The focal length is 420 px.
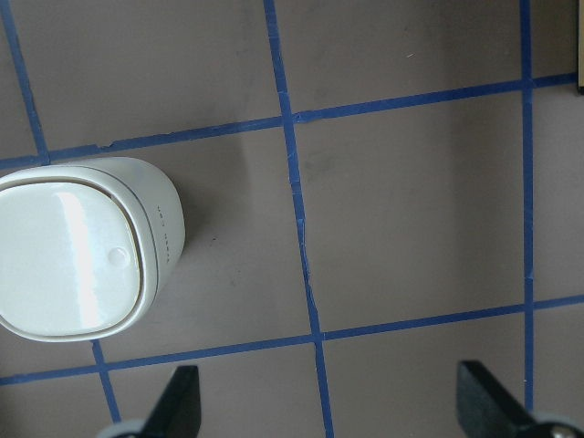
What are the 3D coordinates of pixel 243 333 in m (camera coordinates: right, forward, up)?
(-0.060, 0.468, -0.130)

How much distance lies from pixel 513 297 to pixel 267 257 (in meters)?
0.275

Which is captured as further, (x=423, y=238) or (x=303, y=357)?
(x=303, y=357)

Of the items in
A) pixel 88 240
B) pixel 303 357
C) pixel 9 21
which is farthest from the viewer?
pixel 303 357

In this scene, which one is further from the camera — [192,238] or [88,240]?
[192,238]

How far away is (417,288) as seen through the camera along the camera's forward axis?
46.1cm

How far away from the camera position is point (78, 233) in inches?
11.63

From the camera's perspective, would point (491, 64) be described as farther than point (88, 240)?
Yes

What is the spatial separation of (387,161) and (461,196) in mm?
87

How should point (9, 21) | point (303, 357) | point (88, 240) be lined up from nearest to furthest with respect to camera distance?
point (88, 240)
point (9, 21)
point (303, 357)

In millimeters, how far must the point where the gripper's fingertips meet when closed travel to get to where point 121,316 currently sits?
208

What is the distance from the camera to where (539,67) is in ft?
1.337

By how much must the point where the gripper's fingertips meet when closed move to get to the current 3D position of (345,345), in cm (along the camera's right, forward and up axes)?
(4.3, 31.5, -8.6)

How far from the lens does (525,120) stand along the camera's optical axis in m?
0.420

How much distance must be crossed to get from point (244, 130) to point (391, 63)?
156 mm

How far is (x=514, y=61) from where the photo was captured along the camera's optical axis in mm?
406

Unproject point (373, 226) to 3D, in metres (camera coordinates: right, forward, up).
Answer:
(0.080, 0.443, -0.011)

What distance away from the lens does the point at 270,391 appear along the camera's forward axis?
0.487m

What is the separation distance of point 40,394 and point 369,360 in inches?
14.89

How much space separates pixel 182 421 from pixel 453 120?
0.382 metres

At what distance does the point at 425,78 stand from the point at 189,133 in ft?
0.774

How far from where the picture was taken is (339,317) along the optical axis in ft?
1.531

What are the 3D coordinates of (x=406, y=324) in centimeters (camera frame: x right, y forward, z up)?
(12.2, 47.1, -12.1)

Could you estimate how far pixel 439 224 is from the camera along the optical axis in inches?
17.48

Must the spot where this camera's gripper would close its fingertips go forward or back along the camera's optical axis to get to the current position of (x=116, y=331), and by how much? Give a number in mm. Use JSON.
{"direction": "forward", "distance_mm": 156}

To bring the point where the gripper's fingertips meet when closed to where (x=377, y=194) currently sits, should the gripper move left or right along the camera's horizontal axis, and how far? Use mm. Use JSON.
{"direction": "right", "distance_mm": 71}

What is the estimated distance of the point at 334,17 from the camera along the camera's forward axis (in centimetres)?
39.3
